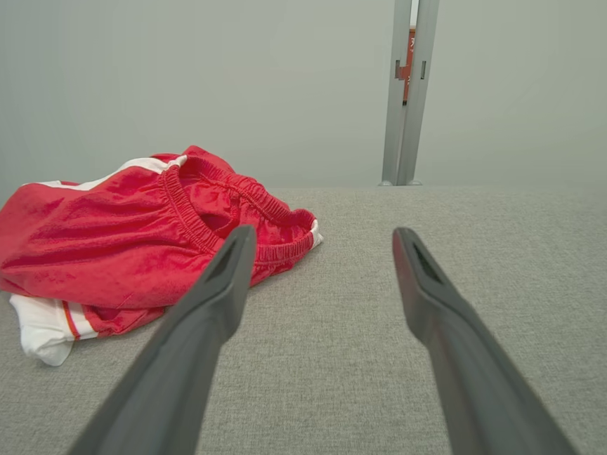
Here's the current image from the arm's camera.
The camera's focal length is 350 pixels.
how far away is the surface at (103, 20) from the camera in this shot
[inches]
24.9 in.
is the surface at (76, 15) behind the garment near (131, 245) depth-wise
Yes.
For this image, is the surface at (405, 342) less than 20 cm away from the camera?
No.
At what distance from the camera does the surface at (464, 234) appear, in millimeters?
349 mm.
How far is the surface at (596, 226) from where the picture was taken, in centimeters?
35.5 cm.
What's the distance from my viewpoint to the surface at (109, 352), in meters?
0.248 m.
